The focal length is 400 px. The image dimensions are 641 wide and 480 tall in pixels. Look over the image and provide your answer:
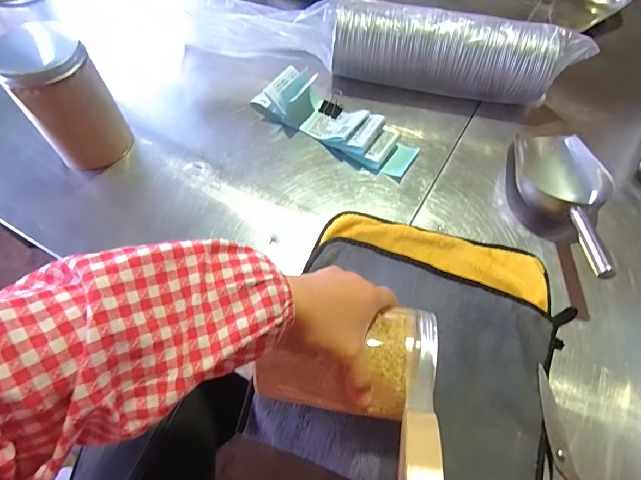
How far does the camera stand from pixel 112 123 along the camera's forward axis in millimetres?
535

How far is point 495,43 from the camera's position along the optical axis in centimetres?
55.2

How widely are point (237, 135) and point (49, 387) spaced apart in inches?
17.67

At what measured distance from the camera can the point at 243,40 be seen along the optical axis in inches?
25.22

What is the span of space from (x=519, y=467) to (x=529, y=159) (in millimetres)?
392

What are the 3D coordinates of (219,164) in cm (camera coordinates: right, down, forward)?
(-14.0, -10.6, 56.5)

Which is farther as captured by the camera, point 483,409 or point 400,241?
point 400,241

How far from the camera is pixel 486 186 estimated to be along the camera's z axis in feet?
1.765

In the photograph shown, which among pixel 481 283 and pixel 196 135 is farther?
pixel 196 135

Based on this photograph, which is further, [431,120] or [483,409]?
[431,120]

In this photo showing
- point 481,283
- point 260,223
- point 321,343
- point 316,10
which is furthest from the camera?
point 316,10

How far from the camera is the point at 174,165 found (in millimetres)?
563

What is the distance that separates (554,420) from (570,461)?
3.5 centimetres

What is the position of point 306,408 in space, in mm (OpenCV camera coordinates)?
(-13, 165, 386)

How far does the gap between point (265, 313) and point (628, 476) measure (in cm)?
39.1

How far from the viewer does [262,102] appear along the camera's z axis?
1.990 ft

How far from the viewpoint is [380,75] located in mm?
609

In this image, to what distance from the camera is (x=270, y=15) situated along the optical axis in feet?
2.035

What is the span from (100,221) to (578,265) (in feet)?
1.999

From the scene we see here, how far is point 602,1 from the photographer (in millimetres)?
737

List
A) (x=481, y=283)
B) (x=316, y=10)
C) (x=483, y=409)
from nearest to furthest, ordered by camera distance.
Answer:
1. (x=483, y=409)
2. (x=481, y=283)
3. (x=316, y=10)

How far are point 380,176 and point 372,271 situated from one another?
154 mm

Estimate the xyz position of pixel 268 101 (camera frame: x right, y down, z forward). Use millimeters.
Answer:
(-76, -208, 600)
